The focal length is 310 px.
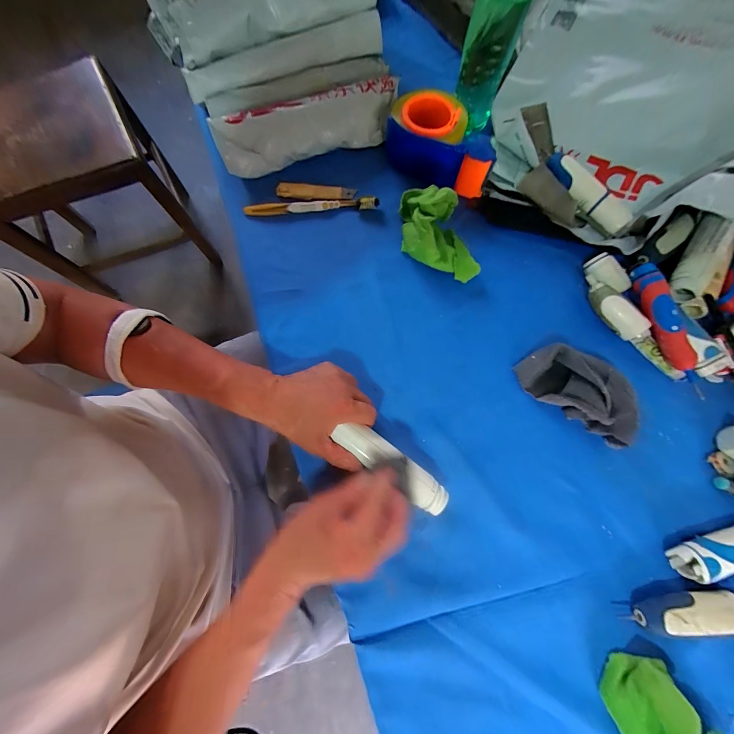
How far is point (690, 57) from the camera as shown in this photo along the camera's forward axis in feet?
1.42

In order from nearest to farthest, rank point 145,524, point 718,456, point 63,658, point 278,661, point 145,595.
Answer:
point 63,658
point 145,595
point 145,524
point 718,456
point 278,661

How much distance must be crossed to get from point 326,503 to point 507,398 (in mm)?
235

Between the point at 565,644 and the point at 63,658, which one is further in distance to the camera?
the point at 565,644

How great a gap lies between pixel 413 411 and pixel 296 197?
331mm

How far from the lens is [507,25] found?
35.9 cm

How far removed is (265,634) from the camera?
0.26 meters

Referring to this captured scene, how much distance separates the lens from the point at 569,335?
38.7 cm

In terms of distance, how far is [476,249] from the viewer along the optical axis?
1.369 ft

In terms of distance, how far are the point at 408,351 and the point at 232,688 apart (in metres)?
0.34

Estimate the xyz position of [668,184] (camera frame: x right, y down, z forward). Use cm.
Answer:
(40.6, -24.5, 41.8)

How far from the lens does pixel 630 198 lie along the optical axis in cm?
42.3

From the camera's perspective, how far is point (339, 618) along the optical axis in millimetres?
412

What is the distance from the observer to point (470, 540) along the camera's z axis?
12.93 inches

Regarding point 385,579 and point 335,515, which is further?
point 385,579

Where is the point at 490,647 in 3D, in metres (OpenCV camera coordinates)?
(0.120, 0.273, 0.303)

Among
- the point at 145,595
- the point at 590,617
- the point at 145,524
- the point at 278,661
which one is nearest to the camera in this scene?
the point at 145,595

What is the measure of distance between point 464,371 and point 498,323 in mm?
79

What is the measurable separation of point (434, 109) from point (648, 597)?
0.62 m

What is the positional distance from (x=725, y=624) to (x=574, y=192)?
0.49 meters

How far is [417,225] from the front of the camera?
38.2cm

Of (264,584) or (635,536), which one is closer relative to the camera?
(264,584)

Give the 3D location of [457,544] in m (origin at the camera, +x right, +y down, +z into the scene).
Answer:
(0.095, 0.187, 0.327)
